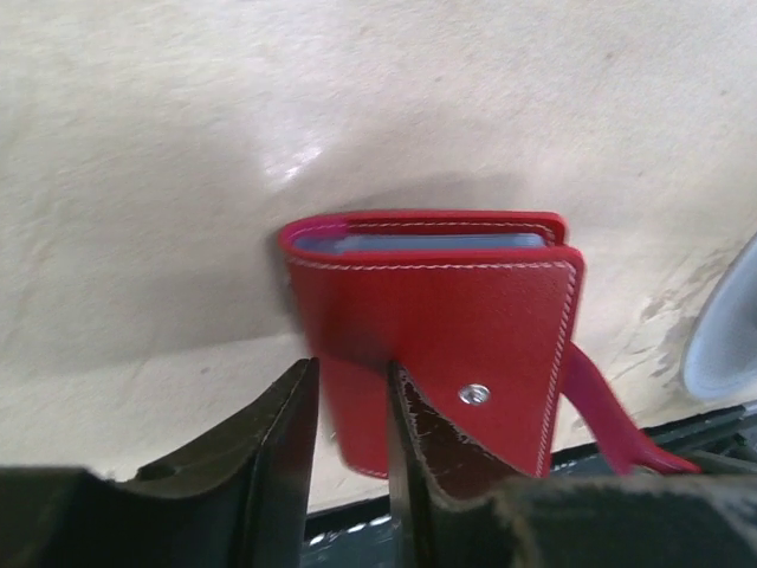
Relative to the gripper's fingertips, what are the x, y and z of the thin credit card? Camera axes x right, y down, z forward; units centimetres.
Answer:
(0.1, -3.7, -0.7)
